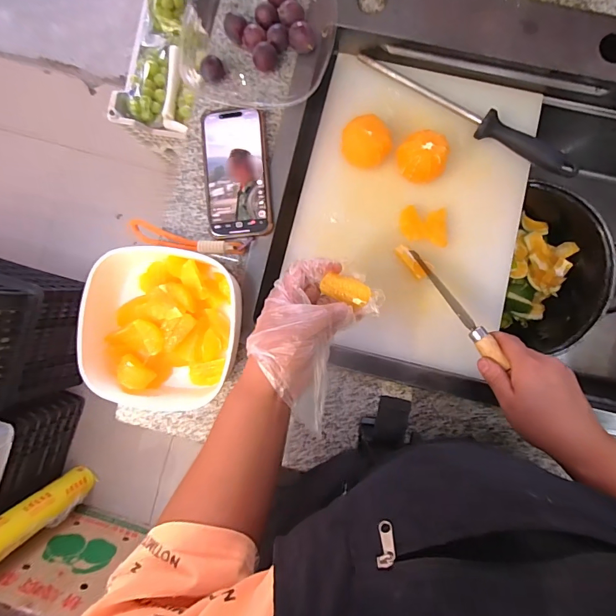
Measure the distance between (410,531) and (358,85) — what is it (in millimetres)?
483

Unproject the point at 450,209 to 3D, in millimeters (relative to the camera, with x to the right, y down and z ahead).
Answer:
(176, -122, 463)

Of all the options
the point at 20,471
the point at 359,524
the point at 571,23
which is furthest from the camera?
the point at 20,471

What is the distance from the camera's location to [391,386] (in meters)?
0.460

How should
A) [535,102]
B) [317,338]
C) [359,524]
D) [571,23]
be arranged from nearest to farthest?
[359,524], [317,338], [571,23], [535,102]

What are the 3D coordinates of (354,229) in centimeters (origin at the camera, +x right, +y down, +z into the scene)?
(6.0, -10.1, 48.4)

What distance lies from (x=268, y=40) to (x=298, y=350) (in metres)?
0.354

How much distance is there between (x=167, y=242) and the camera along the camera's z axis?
0.488 m

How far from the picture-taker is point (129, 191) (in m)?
1.373

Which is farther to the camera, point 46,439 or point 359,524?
point 46,439

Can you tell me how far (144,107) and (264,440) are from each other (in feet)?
3.216

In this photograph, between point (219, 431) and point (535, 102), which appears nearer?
point (219, 431)

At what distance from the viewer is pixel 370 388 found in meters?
0.465

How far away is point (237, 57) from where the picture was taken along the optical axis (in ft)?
1.488

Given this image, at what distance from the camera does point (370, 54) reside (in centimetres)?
46.8

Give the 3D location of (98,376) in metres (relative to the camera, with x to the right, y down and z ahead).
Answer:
(-0.237, 0.077, 0.461)

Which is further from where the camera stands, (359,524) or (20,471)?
(20,471)

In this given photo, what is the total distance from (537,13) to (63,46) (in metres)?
1.501

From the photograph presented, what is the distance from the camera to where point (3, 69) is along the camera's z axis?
4.197 feet

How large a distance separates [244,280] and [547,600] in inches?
15.27

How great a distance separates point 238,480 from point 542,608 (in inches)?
8.77

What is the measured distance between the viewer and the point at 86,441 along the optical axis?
1504 millimetres

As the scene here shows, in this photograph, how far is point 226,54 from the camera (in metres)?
0.454
